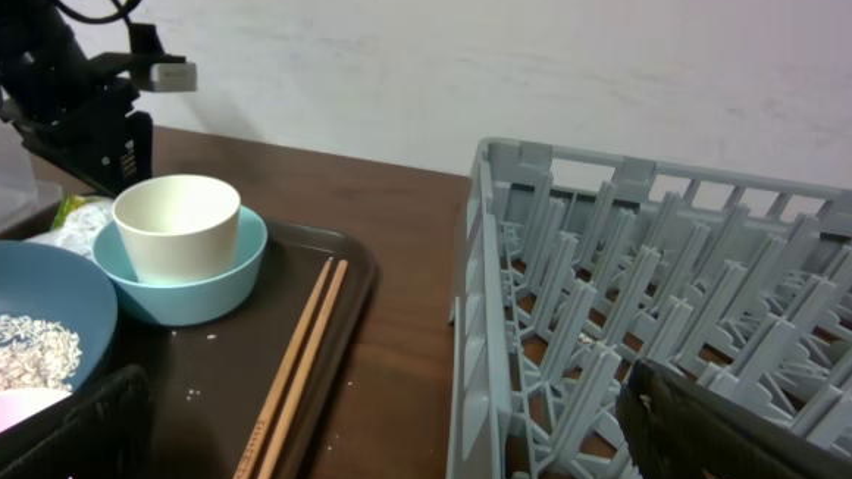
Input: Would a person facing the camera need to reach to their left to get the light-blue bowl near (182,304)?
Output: No
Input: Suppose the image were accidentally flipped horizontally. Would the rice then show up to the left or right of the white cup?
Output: Right
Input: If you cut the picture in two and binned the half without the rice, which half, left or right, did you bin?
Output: Right
